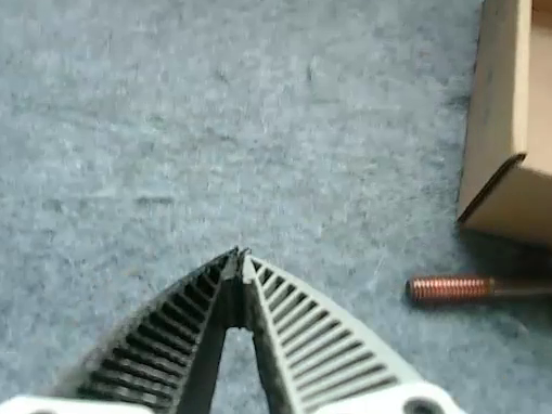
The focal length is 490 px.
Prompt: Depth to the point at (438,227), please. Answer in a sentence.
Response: Along the camera's viewing axis, the point at (438,227) is 201 millimeters out.

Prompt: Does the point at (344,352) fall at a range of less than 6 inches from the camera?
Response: Yes

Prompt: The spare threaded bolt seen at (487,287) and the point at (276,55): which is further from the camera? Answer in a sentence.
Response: Of the spare threaded bolt seen at (487,287) and the point at (276,55), the more remote from the camera is the point at (276,55).

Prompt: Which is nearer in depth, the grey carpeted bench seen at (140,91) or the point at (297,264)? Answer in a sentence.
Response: Comparing the grey carpeted bench seen at (140,91) with the point at (297,264), the nearer to the camera is the point at (297,264).

